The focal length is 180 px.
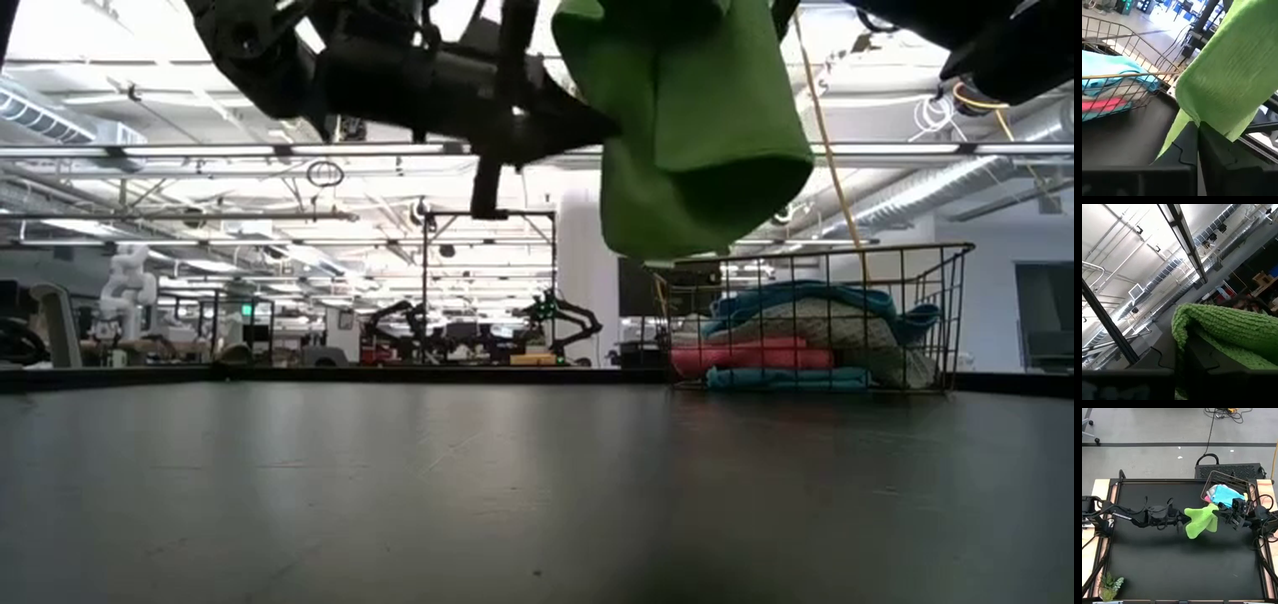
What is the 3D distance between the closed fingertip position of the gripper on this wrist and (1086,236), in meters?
2.863

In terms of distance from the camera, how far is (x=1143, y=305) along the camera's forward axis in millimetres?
5095

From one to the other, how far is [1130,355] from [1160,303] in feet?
14.533

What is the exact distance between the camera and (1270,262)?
4842 millimetres

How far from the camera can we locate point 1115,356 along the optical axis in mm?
4922

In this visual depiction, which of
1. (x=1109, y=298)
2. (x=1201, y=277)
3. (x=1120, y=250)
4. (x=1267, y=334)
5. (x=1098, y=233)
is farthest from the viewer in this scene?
(x=1201, y=277)

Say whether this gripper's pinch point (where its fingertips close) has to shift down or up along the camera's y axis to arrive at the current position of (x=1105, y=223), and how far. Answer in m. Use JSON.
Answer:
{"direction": "up", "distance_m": 1.183}

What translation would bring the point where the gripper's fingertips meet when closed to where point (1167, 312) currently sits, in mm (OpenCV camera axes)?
(-365, 273, 4974)

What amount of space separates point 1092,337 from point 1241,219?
197.25 inches

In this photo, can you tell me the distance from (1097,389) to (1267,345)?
7.9 cm

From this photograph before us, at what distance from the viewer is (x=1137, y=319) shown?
4988 mm

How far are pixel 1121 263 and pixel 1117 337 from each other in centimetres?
306.8

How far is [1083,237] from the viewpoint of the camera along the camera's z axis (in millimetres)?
2401

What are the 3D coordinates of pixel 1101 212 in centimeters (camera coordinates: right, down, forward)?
(-108.7, -124.1, 233.3)

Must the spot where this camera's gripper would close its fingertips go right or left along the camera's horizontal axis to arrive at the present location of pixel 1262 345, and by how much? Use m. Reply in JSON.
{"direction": "right", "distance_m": 0.041}

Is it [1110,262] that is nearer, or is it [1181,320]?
[1181,320]

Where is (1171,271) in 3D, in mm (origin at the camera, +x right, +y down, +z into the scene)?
(-246, -829, 4856)

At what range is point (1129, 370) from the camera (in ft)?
0.111

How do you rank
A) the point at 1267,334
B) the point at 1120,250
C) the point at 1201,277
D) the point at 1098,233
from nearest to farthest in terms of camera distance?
the point at 1267,334, the point at 1098,233, the point at 1120,250, the point at 1201,277

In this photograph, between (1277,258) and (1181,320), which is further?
(1277,258)

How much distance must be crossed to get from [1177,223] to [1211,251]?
246.3 centimetres

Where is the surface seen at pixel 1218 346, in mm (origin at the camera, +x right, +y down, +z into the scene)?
(19, 22, 90)

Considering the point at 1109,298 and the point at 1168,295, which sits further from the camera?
the point at 1168,295

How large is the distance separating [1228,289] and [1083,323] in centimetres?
376.7

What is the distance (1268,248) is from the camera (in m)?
4.937

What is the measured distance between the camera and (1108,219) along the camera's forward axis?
2478mm

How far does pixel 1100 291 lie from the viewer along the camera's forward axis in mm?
3581
